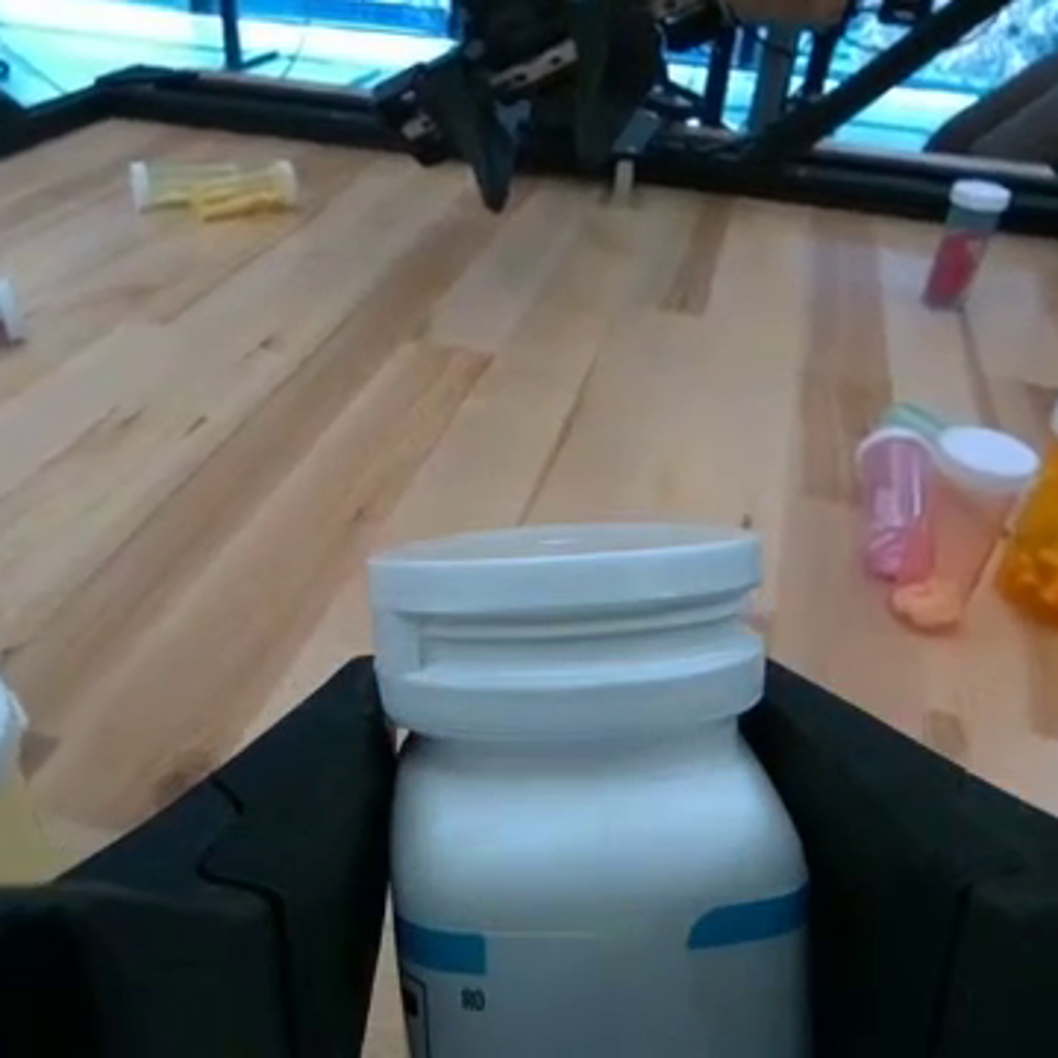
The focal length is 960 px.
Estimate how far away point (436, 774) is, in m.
0.085
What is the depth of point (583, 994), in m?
0.076
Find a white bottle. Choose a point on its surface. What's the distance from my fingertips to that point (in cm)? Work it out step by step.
Where the fingertips would meet: at (553, 704), depth ≈ 11.0 cm
White bottle: at (595, 850), depth ≈ 7.7 cm
Forward = object depth - fingertip depth = 7.7 - 11.0 = -3.3 cm
Right of the fingertips ≈ 0.0 cm
Down from the fingertips ≈ 0.6 cm
Total distance = √(forward² + right² + down²) = √((-3.3)² + 0.0² + 0.6²) = 3.4 cm
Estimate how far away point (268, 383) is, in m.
0.412
